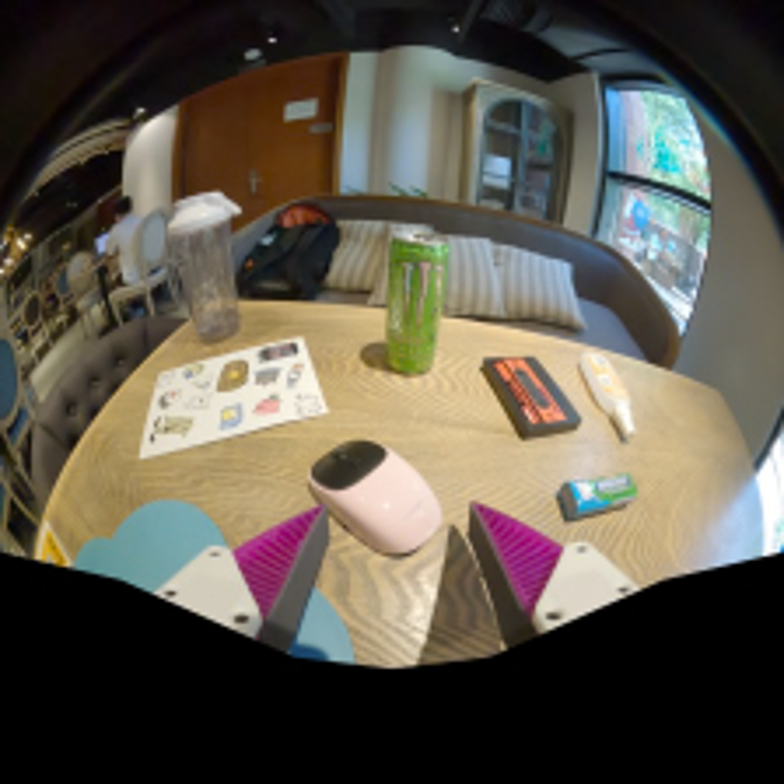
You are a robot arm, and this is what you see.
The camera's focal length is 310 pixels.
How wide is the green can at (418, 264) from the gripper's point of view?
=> Roughly 5.2 cm.
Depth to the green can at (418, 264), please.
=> Roughly 26.1 cm.
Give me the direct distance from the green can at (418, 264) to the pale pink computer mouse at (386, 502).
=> Roughly 20.2 cm.
